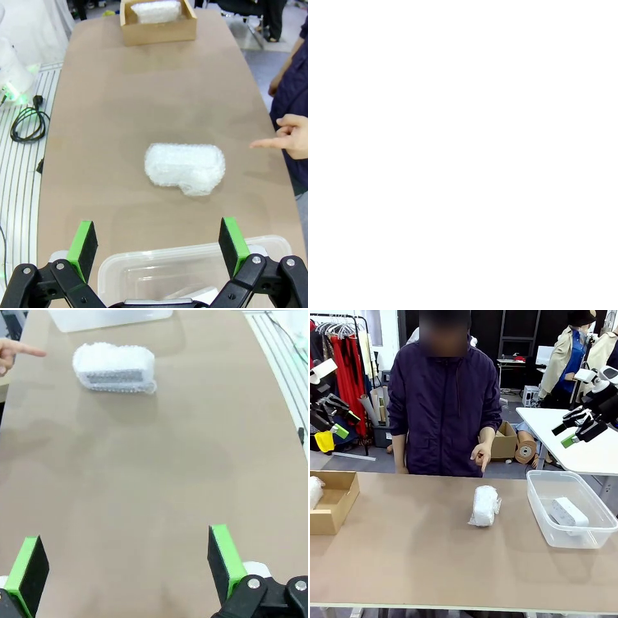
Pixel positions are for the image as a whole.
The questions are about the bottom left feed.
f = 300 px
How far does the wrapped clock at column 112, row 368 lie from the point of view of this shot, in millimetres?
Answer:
Approx. 536mm
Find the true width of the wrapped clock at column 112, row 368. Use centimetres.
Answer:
Approx. 9.5cm
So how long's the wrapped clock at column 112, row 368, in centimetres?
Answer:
Approx. 15.5cm
